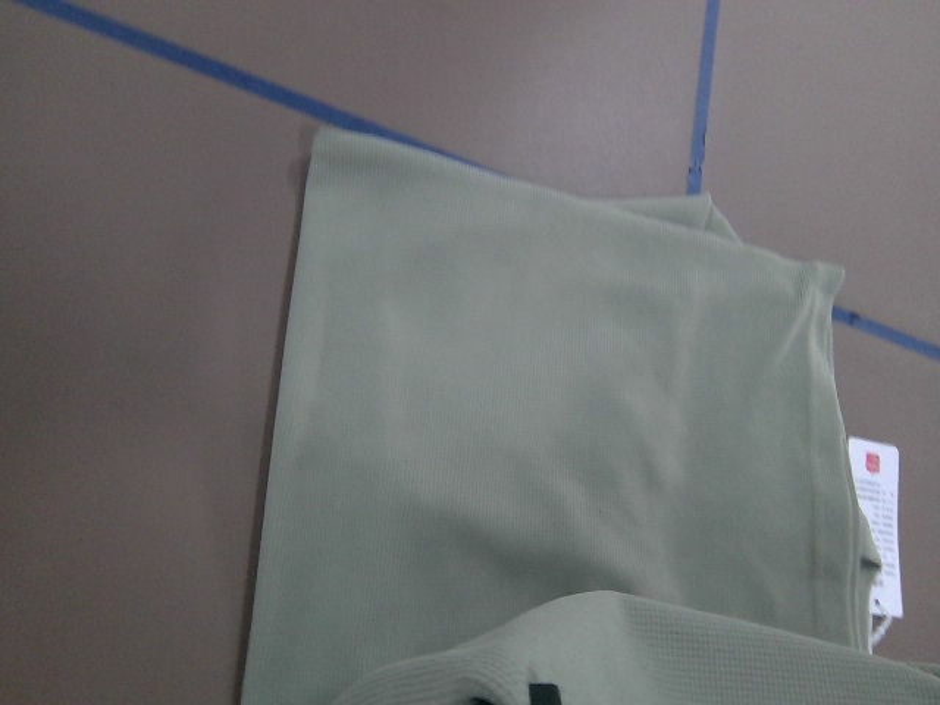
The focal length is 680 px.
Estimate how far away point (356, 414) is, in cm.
32.5
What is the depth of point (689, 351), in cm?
39.3
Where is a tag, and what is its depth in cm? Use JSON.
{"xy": [876, 463], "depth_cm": 42.4}
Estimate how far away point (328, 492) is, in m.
0.312
